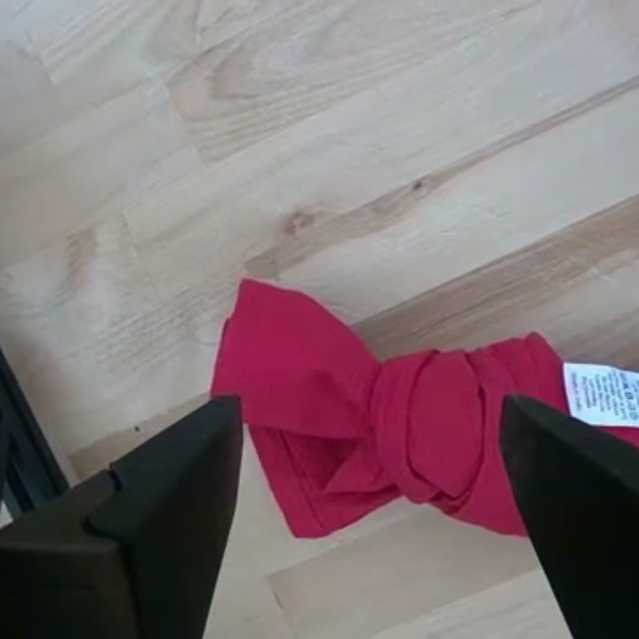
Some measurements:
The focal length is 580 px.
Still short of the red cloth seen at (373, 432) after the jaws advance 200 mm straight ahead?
nope

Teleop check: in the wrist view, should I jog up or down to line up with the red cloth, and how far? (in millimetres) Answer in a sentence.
Shift 63 mm down to line up.

